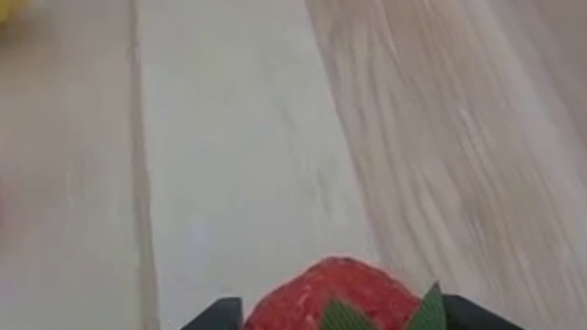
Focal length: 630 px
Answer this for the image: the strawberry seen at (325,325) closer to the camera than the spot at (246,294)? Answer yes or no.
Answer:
yes
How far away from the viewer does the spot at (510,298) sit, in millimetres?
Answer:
about 113 millimetres
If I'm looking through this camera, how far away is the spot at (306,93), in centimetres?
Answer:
about 14.6 centimetres
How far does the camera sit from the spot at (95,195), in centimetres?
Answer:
about 13.5 centimetres
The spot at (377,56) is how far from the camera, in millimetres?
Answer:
about 150 millimetres
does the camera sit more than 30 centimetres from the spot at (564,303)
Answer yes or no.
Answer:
no
